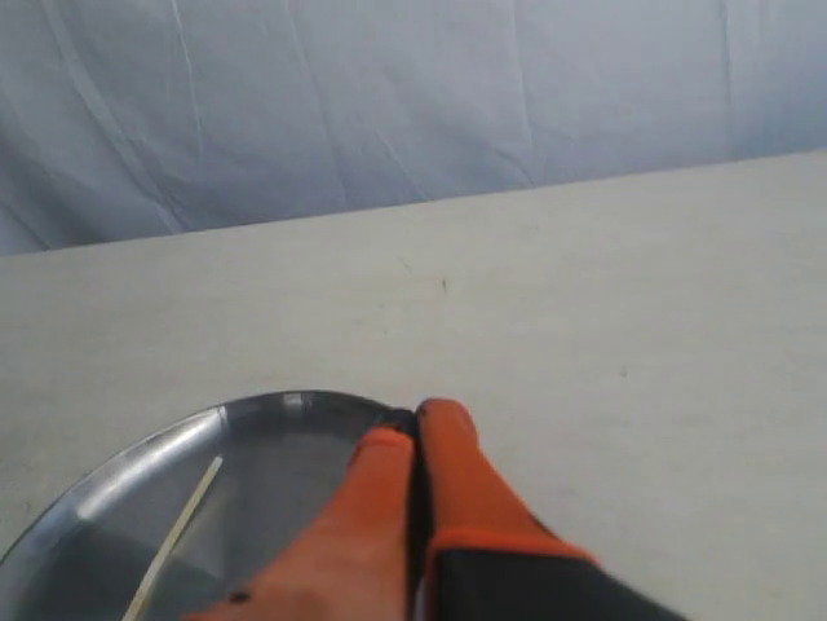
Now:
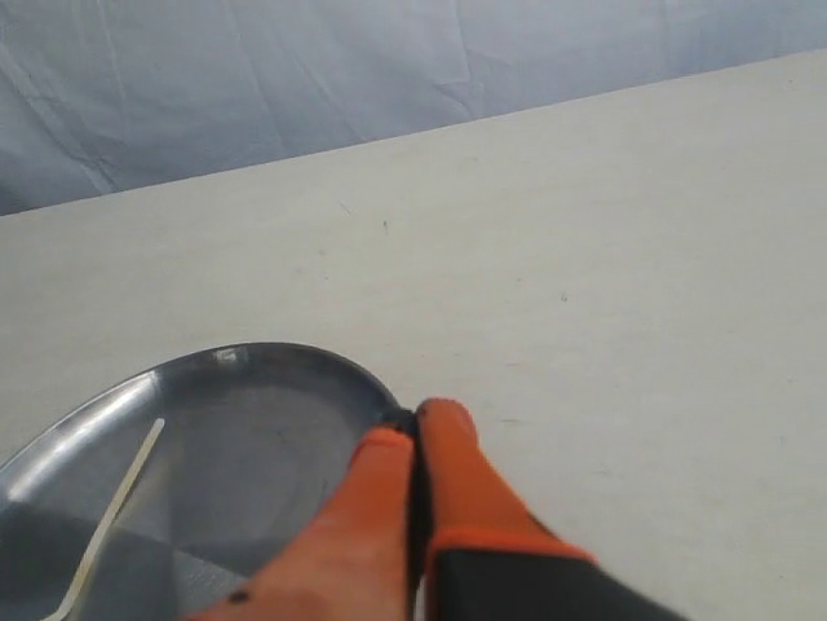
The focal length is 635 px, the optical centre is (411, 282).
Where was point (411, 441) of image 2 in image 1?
on the gripper
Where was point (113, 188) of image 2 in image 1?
[183, 228]
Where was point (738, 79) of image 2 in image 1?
[800, 166]
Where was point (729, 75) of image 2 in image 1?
[790, 161]
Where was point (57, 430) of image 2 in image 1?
[125, 457]
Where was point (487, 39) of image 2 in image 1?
[551, 112]
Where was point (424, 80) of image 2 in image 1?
[486, 147]
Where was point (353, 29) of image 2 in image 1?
[423, 95]
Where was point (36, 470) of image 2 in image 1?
[103, 493]
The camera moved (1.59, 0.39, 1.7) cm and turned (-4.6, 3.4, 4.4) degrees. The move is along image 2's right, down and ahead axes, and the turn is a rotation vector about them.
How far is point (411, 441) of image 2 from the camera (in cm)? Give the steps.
In image 1: it moves with the camera, so can't triangulate
Depth by eye ~ 10.0 cm
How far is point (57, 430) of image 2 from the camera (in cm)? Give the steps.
In image 1: (125, 457)
Lens distortion: small
Corrected for the turn = (125, 457) rotated by (4.6, -3.4, -4.4) degrees = (97, 430)
Shift in x = 97 - 57 = 40 px
Pixels from centre = 97 - 411 = -314 px
Depth = (focal length * move right - pixels from centre * move ahead) / shift = (635 * 1.59 - (-314) * 1.7) / 40 = (1009.65 - (-533.8)) / 40 = 1543.45 / 40 = 38.6 cm
